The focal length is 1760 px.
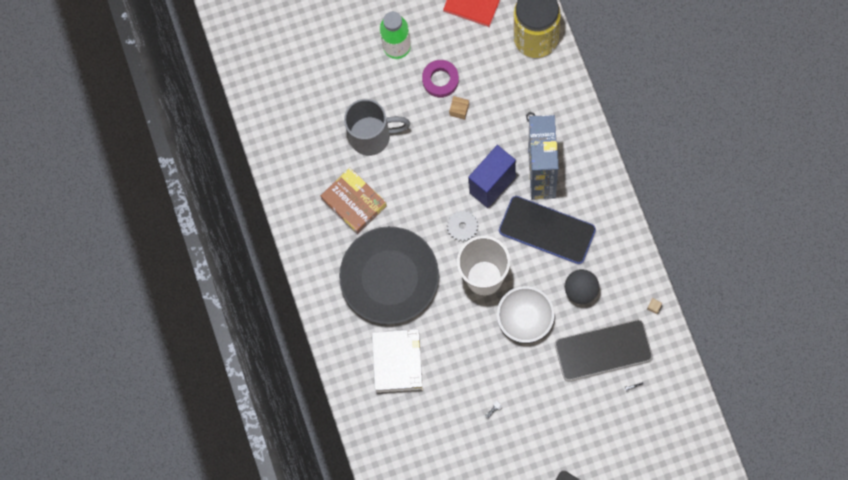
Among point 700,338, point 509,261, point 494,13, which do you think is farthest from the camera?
point 700,338

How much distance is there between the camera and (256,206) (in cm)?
360.1

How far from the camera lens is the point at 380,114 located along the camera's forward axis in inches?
113.65

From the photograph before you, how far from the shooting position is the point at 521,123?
291.8cm

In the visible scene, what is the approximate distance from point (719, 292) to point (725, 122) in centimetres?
35.7

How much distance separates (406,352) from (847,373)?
1.085 metres

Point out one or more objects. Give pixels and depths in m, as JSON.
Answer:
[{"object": "cup", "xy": [483, 264], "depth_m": 2.858}]

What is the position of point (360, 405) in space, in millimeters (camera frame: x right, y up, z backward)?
(-101, -264, -2814)

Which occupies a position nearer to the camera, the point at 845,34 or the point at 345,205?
the point at 345,205

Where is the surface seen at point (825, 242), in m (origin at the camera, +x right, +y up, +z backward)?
(0.804, -0.005, -3.526)

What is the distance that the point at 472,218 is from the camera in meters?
2.870

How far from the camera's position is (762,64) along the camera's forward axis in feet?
11.894

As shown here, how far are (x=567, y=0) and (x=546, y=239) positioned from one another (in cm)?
96.7

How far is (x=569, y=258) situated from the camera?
2849mm

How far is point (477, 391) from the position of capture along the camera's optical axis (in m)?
2.811

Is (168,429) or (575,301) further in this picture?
(168,429)

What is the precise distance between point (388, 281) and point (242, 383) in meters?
0.456

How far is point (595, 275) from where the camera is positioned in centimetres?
281.2
